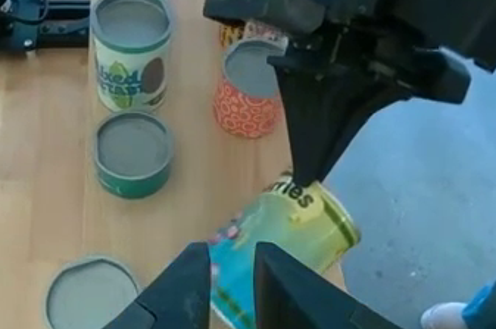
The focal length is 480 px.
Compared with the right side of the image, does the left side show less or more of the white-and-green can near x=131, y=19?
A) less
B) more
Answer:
B)
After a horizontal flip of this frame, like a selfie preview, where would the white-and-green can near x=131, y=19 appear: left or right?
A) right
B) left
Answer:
A)
